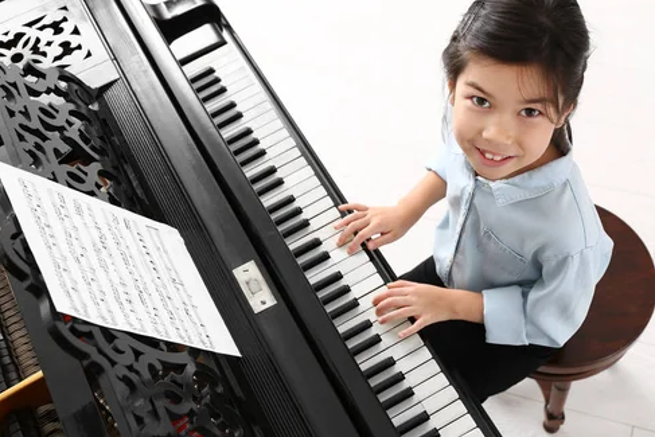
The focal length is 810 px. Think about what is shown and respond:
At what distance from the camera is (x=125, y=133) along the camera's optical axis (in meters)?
1.67

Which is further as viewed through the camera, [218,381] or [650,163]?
[650,163]

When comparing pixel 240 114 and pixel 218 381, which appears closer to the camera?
pixel 218 381

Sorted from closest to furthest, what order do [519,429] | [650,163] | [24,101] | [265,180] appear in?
[24,101] < [265,180] < [519,429] < [650,163]

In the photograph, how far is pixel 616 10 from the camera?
3.27 meters

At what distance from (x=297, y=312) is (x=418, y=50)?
1.97 meters

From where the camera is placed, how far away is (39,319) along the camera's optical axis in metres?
1.39

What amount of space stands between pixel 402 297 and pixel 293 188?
0.37 meters

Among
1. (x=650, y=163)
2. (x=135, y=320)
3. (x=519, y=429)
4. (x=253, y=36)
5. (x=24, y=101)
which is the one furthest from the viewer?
(x=253, y=36)

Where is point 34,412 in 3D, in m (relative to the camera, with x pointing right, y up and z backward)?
(-0.54, -0.35, -1.49)

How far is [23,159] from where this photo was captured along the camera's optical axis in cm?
141

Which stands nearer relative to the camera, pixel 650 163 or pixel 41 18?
pixel 41 18

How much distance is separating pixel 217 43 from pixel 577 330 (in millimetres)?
1105

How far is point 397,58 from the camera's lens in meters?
3.20

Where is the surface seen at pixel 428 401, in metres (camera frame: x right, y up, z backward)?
(0.19, -0.34, -1.52)

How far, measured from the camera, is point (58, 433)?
4.92ft

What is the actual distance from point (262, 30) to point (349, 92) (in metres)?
0.51

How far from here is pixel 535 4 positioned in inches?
50.8

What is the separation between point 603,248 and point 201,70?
3.37 feet

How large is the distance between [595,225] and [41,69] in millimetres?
1136

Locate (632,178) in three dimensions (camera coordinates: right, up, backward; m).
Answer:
(1.05, 0.14, -2.80)

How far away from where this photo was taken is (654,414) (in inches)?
91.9

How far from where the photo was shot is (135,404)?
3.85 ft
